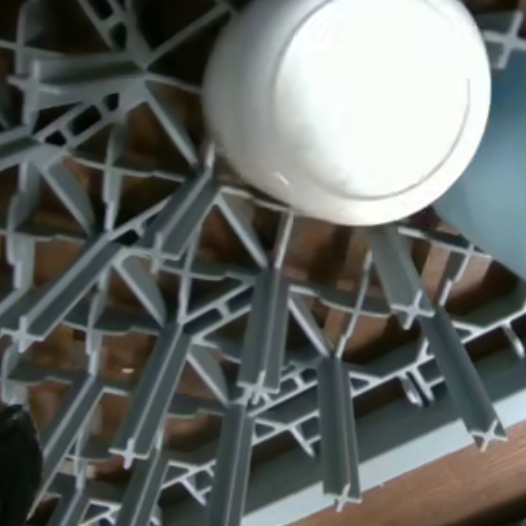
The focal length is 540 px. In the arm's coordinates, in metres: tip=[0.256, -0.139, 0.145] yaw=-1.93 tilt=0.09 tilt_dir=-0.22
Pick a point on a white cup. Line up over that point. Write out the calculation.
White cup: pixel (346, 89)
Where the gripper would land: (294, 221)
Error right in the image: about 0.013 m
Error up in the image: about 0.057 m
Image right, in the arm's axes = (cos(yaw), sin(yaw)) = (cos(-1.93), sin(-1.93)) = (-0.352, -0.936)
Image up, in the arm's axes = (-sin(yaw), cos(yaw)) = (0.936, -0.352)
Move = error right * image right + error up * image up = 0.013 * (-0.352, -0.936) + 0.057 * (0.936, -0.352) = (0.049, -0.032) m
New position = tip + move = (0.256, -0.139) + (0.049, -0.032) = (0.305, -0.171) m
Length of the move = sqrt(0.049^2 + (-0.032)^2) = 0.059 m
Lined up before moving (within 0.02 m)? 0.059 >= 0.02, so no
